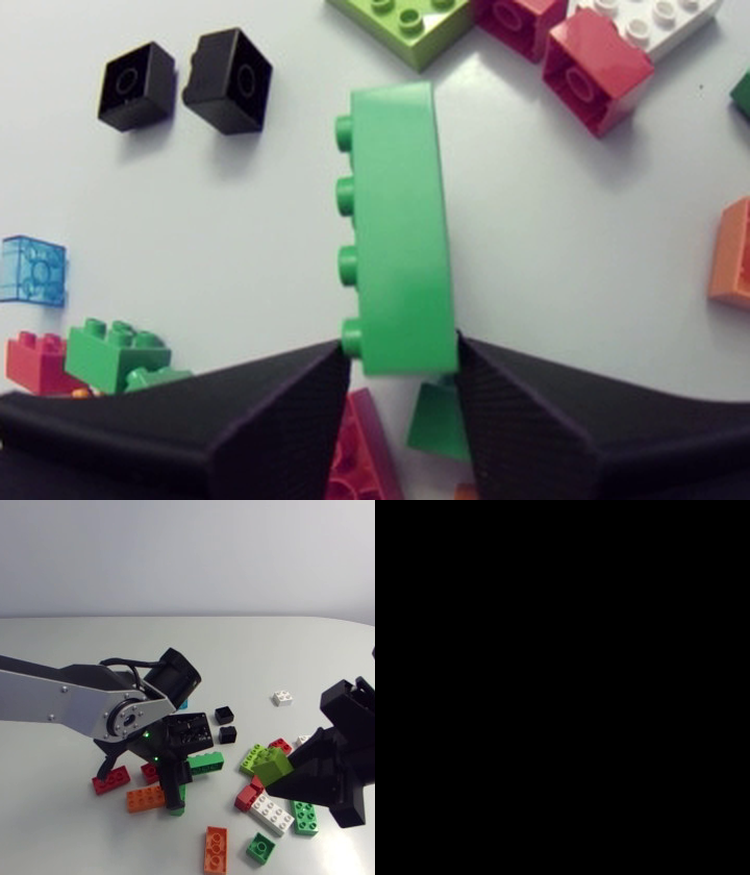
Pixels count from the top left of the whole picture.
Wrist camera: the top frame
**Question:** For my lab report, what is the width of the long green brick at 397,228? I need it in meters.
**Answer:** 0.022

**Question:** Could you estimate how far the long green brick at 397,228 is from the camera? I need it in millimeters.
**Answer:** 109

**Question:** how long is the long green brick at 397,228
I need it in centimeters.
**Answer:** 6.9

